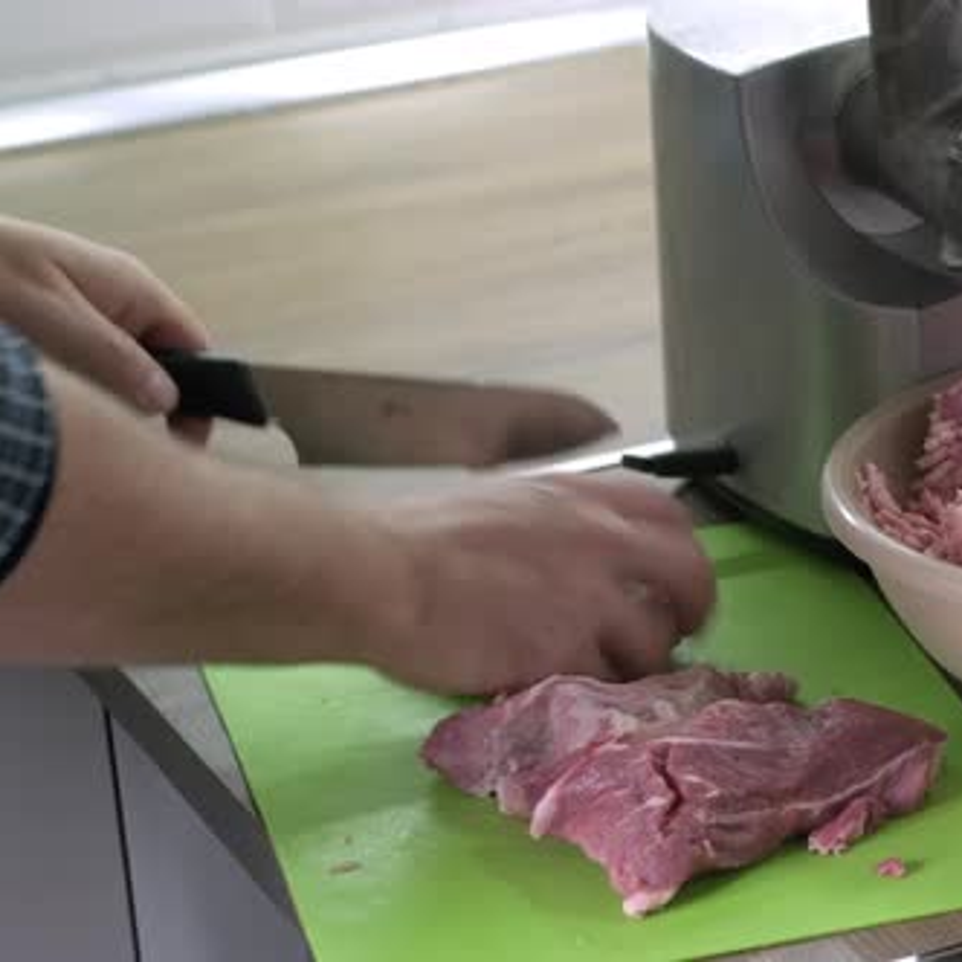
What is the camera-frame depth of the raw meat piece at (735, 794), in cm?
140.6
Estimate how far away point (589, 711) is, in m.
1.452
